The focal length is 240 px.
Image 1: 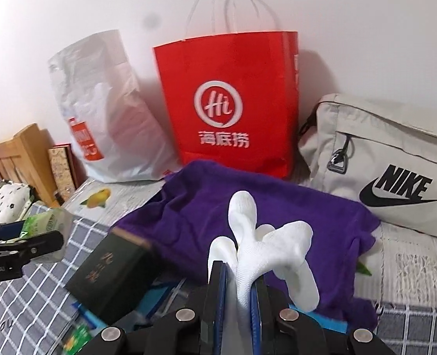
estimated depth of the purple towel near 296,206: 37.6 cm.
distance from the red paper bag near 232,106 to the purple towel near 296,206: 19.6 cm.
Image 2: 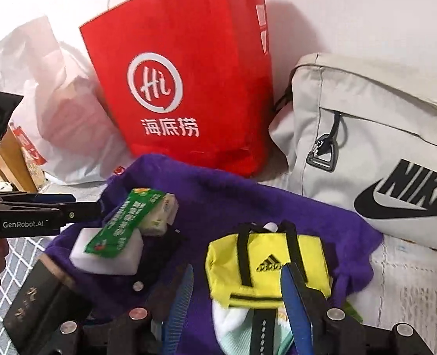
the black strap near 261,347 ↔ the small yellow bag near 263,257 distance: 8.2 cm.
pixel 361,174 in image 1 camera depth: 31.9 cm.
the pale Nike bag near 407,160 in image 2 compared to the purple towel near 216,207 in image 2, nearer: The pale Nike bag.
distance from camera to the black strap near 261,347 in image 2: 15.8 cm.
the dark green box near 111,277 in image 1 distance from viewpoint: 25.0 cm.
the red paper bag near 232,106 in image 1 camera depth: 38.3 cm.
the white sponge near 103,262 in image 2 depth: 23.0 cm.
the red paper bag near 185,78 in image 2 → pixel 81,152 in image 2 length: 23.4 cm.
